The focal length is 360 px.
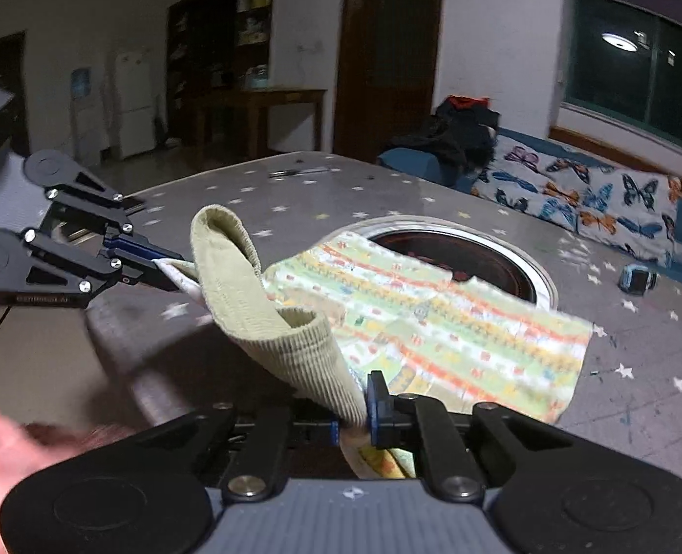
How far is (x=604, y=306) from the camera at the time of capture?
39.6cm

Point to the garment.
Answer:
[450, 325]

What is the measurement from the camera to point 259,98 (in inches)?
94.03

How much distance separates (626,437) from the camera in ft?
0.72

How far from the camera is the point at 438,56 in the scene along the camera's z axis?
2.08 m

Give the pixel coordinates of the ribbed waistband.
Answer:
[255, 305]

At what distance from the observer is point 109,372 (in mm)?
272

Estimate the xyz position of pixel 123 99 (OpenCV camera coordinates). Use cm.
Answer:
(-271.0, -223.1, 354.5)

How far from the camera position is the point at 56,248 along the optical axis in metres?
0.17

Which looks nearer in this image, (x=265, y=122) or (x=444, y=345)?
(x=444, y=345)

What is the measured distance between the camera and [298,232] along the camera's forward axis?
514mm

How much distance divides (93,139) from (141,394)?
497.3 cm

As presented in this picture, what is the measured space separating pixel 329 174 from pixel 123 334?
58.4 cm

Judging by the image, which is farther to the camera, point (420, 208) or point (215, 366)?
point (420, 208)

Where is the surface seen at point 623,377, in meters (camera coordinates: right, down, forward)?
(0.292, 0.101, 0.281)

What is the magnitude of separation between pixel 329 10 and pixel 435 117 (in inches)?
62.81

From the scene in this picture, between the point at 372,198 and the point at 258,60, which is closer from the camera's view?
the point at 372,198

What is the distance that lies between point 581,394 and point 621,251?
1.69 m

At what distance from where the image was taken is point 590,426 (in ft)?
0.77
